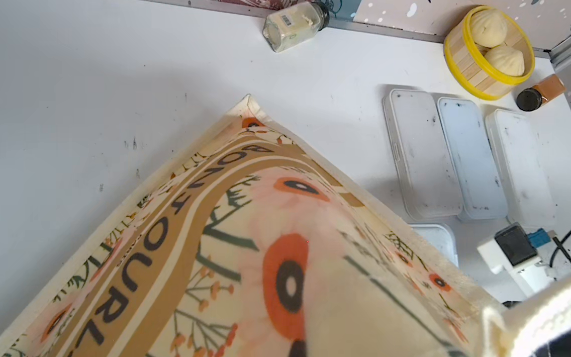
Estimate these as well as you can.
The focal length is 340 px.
1. For the log: distance between the spot at (334, 145) and the spot at (542, 223) (millimetres)? No need to be exact. Tell me briefly.
Approximately 380 millimetres.
2. Kindly provide the distance between the spot at (551, 120) and the spot at (332, 39). Use millimetres. No need to be exact. Tell me briefly.
Roughly 506 millimetres in a straight line.
3. What is the distance between the camera and the spot at (50, 40) (millimetres)? No need to be exact. Tell me briefly.
About 449 millimetres from the camera.
